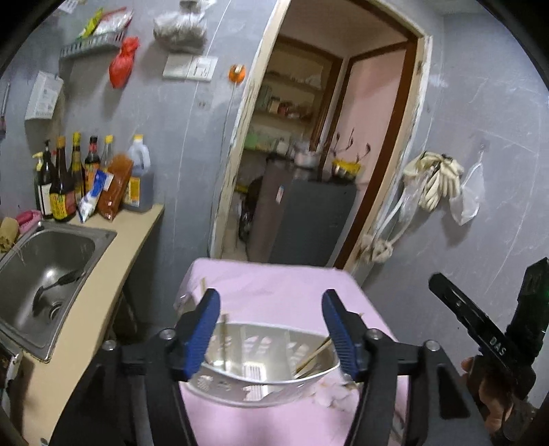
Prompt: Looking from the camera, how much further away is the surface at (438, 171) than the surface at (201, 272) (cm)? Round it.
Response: 17 centimeters

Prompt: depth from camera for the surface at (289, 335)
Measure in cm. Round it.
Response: 25 centimeters

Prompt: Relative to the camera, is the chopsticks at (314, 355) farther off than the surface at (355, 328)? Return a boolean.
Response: true

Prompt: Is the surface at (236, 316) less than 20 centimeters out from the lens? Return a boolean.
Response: false

